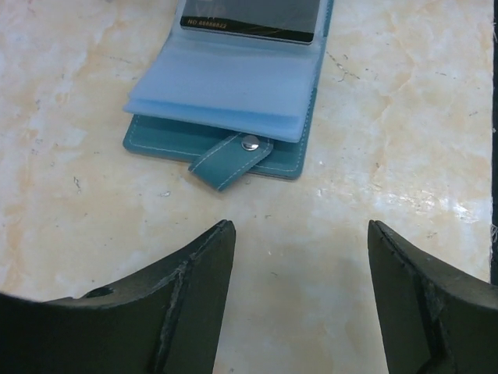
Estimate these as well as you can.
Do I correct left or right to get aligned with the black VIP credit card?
Left.
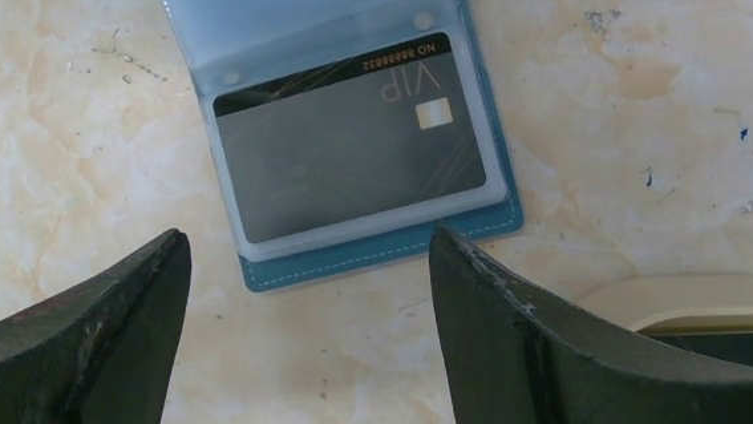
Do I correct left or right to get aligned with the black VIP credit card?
Right.
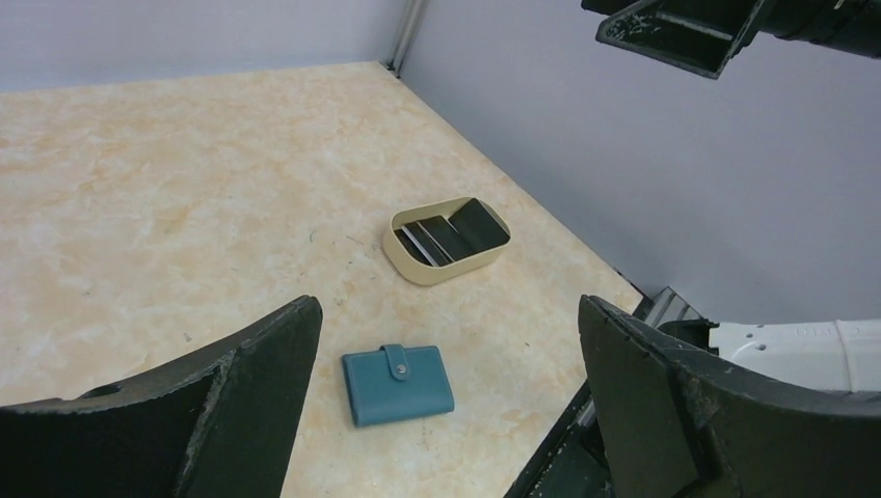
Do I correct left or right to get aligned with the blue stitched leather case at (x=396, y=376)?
Left.
